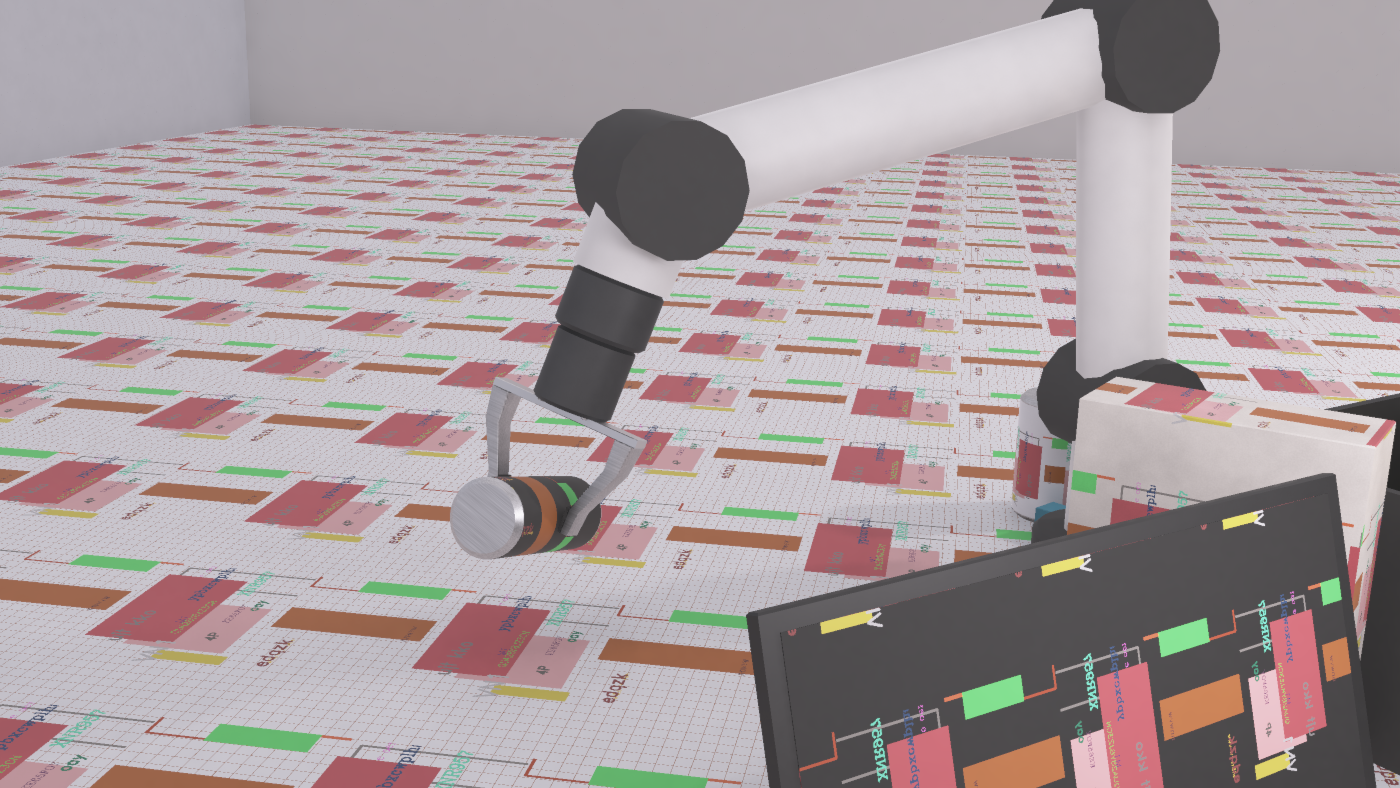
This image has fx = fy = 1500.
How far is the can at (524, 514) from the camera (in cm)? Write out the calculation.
Actual span ≈ 5.1 cm
Edge pixels: (524, 476), (526, 554)
Apparent span = √((526 − 524)² + (554 − 476)²) = 78 px
Depth = focal length × actual span ÷ apparent span = 1500 × 5.1 ÷ 78 = 98.1 cm
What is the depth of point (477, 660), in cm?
102.5
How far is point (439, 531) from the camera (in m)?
1.266
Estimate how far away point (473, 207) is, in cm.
314.1
